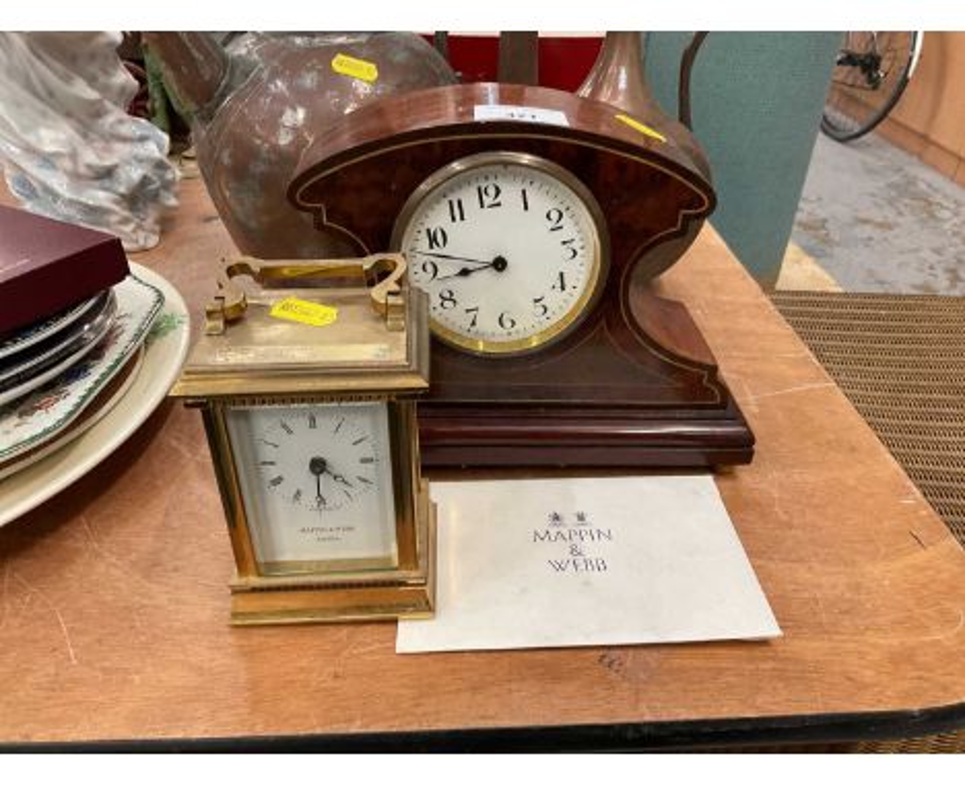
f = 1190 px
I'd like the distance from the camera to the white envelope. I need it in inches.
20.4 inches
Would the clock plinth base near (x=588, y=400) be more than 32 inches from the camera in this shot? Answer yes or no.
no
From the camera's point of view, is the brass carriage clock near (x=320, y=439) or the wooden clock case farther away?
the wooden clock case
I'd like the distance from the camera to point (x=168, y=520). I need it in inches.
21.3 inches
